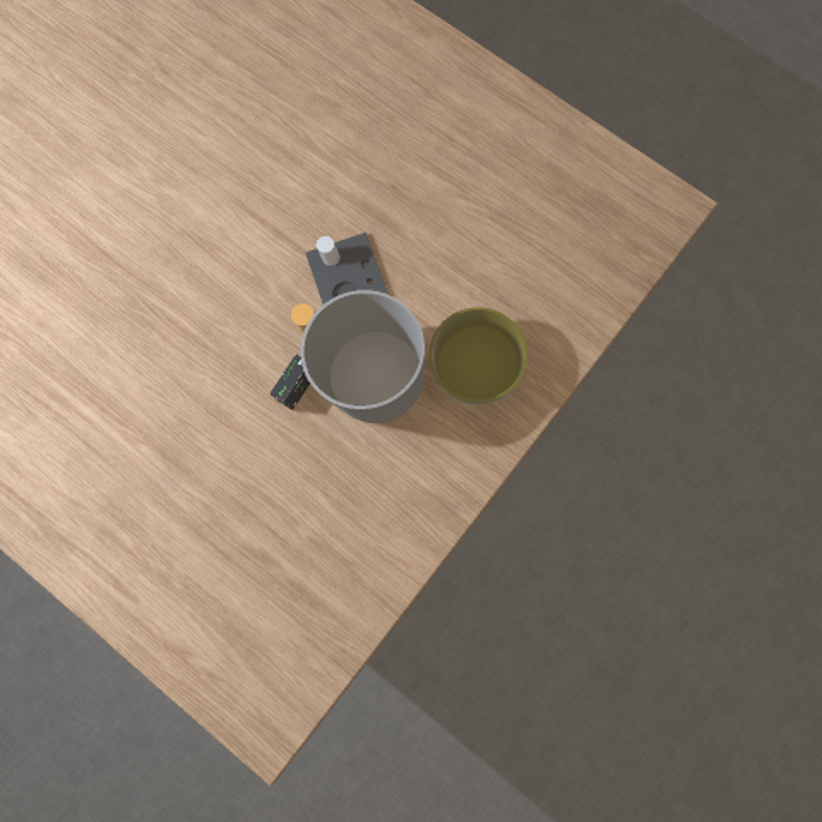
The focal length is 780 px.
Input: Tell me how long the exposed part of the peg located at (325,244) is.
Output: 4.3 cm
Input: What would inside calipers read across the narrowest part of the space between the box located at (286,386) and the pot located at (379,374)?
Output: 1.1 cm
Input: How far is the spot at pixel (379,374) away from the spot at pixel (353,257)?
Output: 16.8 cm
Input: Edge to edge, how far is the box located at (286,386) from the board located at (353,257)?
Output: 6.9 cm
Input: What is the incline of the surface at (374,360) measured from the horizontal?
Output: 0 deg
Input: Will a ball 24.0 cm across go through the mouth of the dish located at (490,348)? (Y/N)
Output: N
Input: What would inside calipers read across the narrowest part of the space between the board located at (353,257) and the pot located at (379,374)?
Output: 3.5 cm
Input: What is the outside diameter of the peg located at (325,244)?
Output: 2.3 cm
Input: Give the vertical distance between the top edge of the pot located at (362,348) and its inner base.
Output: 11.9 cm
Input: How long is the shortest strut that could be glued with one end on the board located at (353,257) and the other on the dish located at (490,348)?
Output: 9.4 cm
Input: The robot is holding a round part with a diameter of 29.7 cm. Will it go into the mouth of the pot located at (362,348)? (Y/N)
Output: N
